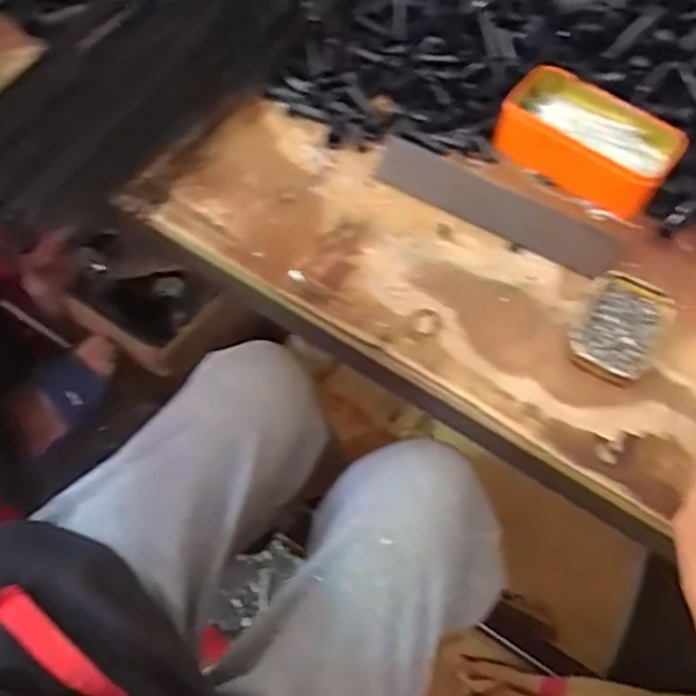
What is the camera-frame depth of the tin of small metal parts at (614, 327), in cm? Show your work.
Edge pixels: (640, 279), (596, 374)
True span across the line of sight ~ 8.2 cm
Span in the image = sqrt((640 - 596)**2 + (374 - 279)**2) = 105 px
Focal length ~ 670 px
Depth = focal length * true span / span in the image = 670 * 8.2 / 105 = 52.3 cm
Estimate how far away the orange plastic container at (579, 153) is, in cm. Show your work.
Edge pixels: (504, 98), (663, 182)
True span across the line of sight ~ 16.0 cm
Span in the image = sqrt((663 - 504)**2 + (182 - 98)**2) = 180 px
Depth = focal length * true span / span in the image = 670 * 16.0 / 180 = 59.6 cm
